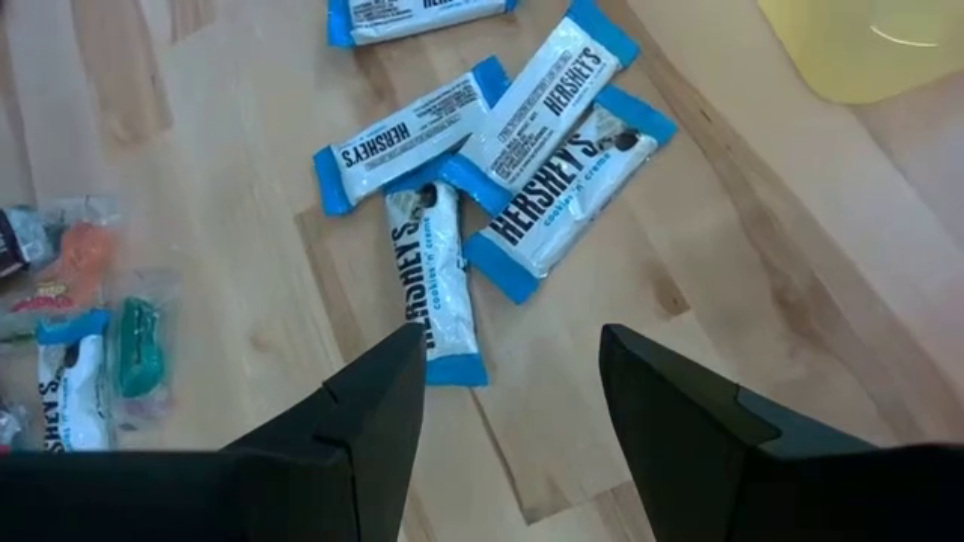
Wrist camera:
How far does the TCP still need to travel forward to reach the level of the bars at (482,136)? Measure in mm. ~104 mm
What planar nudge makes the fingers point straight at the bars at (482,136)? Measure in mm. left by 10 mm, up by 37 mm
